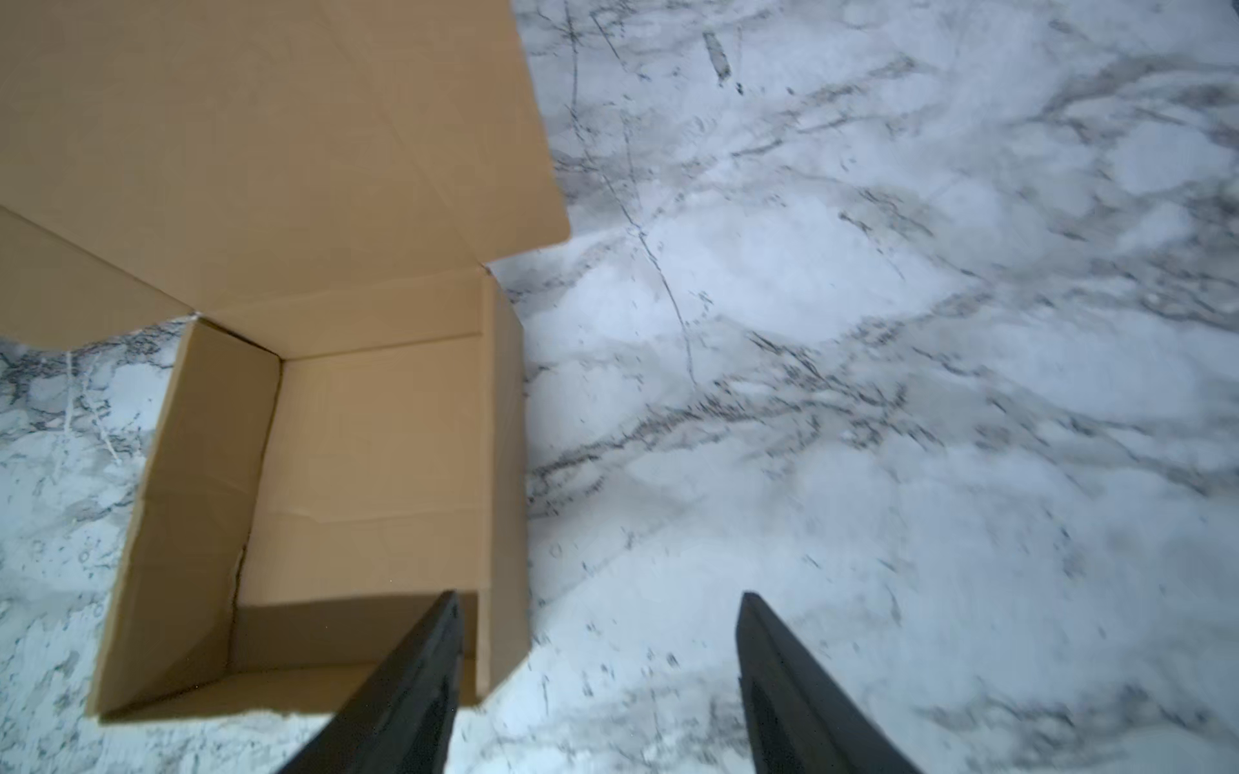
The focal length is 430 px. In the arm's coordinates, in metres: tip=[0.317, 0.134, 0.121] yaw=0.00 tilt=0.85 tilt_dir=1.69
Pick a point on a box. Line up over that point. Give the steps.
Box: pixel (281, 168)
Where the gripper would land: (631, 583)
Offset right in the picture ≈ -0.100 m
Offset up in the picture ≈ 0.120 m
Picture right, in the arm's axes = (cos(yaw), sin(yaw)) = (cos(0.00), sin(0.00)) = (1.000, 0.000)
Picture up, in the arm's axes = (-sin(yaw), cos(yaw)) = (0.000, 1.000)
Move = offset right * picture right + offset up * picture up = -0.100 * (1.000, 0.000) + 0.120 * (0.000, 1.000) = (-0.100, 0.120) m
Goal = tip + move = (0.317, 0.134) + (-0.100, 0.120) = (0.217, 0.254) m
Distance to move = sqrt((-0.100)^2 + 0.120^2) = 0.156 m
Lined up before moving (within 0.02 m)? 0.156 >= 0.02, so no
